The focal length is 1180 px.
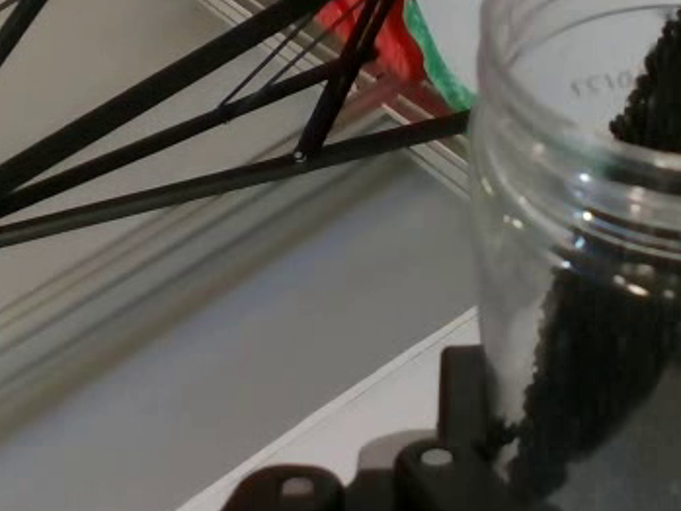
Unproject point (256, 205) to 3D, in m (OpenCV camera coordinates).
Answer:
(-0.082, -0.049, 1.172)

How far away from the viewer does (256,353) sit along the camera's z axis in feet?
3.471

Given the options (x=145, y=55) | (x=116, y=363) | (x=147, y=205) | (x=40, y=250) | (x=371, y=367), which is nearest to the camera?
(x=147, y=205)

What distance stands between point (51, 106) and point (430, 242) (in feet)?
2.875

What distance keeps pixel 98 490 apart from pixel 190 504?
0.102 metres

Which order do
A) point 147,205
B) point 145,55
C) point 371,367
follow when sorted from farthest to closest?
point 145,55 > point 371,367 > point 147,205

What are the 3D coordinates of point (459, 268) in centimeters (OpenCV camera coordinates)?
(10.4, 1.1, 103.2)

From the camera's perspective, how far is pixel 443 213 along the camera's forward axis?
1.109 m

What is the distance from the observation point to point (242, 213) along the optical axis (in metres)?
1.168

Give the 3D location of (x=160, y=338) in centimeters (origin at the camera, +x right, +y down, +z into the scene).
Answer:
(-16.7, 7.7, 113.4)

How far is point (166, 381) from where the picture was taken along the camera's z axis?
1.078m

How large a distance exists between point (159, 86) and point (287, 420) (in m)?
0.285

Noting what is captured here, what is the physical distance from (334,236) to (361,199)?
0.056m

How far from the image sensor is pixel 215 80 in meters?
1.505

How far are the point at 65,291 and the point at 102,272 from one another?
38mm

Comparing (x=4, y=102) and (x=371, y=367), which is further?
(x=4, y=102)

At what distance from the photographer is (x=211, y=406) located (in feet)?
3.355

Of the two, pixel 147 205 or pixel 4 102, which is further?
pixel 4 102

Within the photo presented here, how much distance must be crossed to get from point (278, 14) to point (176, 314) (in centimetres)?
34.0

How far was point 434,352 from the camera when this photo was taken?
3.143 ft

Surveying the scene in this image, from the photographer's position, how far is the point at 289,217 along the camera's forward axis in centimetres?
118.3

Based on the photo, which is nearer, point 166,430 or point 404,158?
point 166,430

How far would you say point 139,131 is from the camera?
4.686ft
